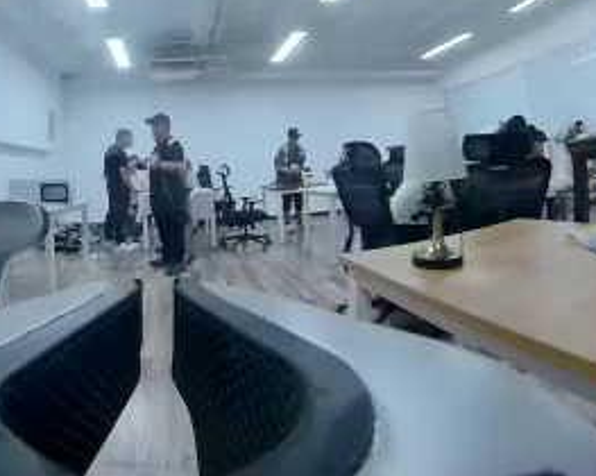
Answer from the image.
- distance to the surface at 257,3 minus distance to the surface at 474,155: 275 centimeters
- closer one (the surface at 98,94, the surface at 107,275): The surface at 107,275
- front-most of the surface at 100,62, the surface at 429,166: The surface at 429,166
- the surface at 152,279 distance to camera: 334 centimeters
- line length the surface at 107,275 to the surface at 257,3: 445 centimeters
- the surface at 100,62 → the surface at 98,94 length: 62 centimeters
